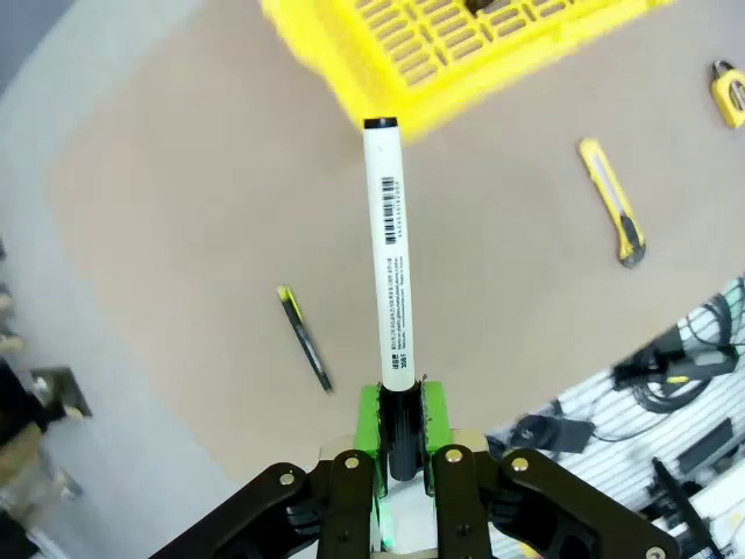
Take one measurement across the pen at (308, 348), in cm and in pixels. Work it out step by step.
Real size ≈ 13.5 cm
Endpoints: (281, 285), (327, 391)
Size in pixels = √((327 - 281)² + (391 - 285)²) = 116 px
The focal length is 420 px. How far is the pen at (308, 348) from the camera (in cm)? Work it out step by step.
Distance = focal length · real size / size in pixels = 420 · 13.5 / 116 = 48.9 cm
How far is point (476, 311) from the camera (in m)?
0.442
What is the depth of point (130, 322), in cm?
49.1
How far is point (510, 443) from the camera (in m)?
0.635
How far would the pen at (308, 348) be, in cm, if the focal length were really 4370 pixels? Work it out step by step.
Distance = focal length · real size / size in pixels = 4370 · 13.5 / 116 = 508.6 cm
